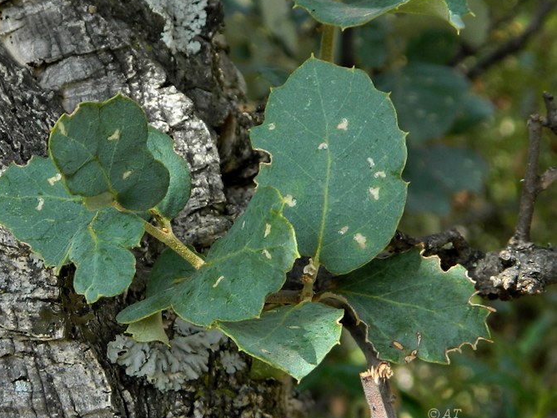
**What is the longest dimension of the small green leaflet at <335, 163>?**
around 2 inches

**How much is the distance from the thin twig at <529, 181> to the foliose lichen at <168, 357>?**
roughly 4 inches

**Camera-to-foliose lichen at <168, 357> range?**
Estimated at 12 inches.

**Check whether the width of the small green leaflet at <335, 163> is under 2 inches. Answer yes or no.**
Yes

